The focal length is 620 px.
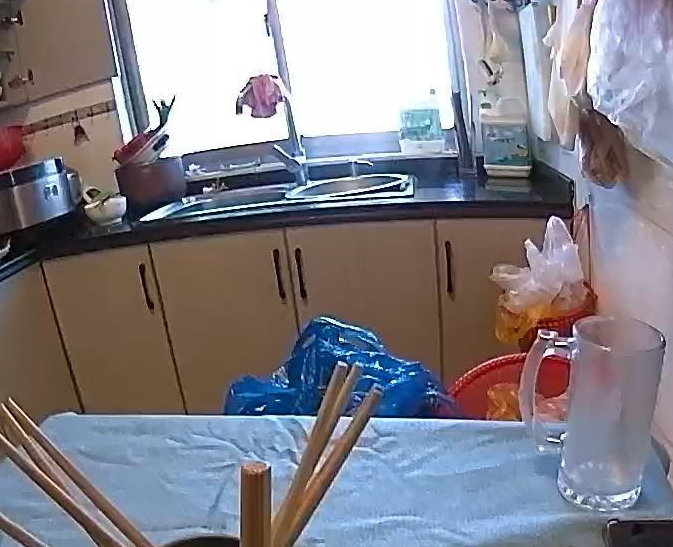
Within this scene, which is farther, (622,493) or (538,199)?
(538,199)

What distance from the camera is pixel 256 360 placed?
163.8 centimetres

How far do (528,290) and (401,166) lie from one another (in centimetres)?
83.5

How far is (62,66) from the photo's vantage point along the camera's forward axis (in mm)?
1998

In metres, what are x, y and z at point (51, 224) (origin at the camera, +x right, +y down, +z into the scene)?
(-0.817, -0.181, 1.676)

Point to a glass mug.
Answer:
(603,416)

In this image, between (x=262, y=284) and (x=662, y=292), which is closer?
(x=662, y=292)

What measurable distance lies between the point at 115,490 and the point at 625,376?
473 mm

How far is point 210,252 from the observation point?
157.3 centimetres

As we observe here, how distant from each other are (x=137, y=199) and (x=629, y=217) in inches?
56.18

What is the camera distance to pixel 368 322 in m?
1.569

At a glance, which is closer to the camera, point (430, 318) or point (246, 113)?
point (430, 318)

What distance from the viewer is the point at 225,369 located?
1.658 m

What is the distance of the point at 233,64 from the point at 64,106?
2.028 feet

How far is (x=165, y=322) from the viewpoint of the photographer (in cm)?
164.3

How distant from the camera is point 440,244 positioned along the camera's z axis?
1489 millimetres

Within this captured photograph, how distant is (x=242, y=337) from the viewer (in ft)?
5.337

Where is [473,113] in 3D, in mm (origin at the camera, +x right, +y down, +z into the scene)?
(419, -504, 1811)
